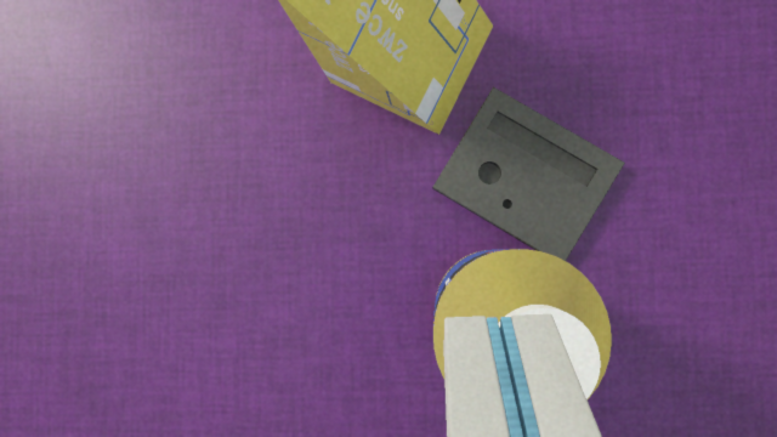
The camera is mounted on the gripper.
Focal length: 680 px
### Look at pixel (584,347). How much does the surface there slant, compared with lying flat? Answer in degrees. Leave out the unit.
0

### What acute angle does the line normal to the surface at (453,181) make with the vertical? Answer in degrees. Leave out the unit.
0

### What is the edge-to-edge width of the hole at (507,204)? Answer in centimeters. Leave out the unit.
0.5

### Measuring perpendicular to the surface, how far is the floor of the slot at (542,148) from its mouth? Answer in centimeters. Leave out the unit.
0.4

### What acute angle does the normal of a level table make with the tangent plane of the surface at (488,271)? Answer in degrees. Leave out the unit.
28

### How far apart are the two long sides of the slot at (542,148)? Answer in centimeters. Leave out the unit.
1.1

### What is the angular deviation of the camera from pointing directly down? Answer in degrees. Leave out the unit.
5

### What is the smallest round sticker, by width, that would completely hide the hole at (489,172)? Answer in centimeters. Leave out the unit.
1.2

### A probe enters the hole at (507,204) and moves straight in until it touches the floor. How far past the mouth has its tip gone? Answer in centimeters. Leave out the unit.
0.9

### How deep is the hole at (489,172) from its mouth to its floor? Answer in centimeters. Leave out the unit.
0.8

